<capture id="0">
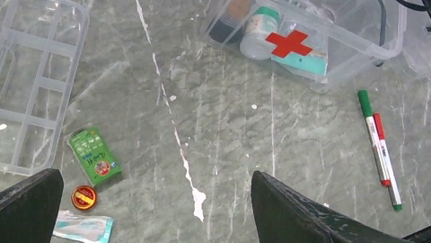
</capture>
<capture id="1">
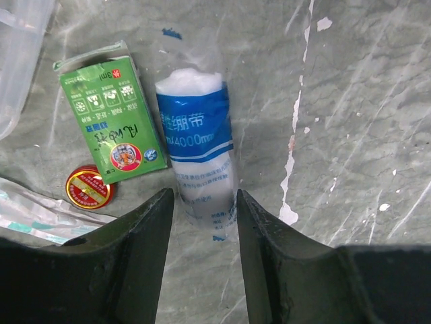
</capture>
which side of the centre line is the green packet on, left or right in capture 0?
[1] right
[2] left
[2]
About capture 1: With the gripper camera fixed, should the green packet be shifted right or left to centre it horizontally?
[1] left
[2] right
[2]
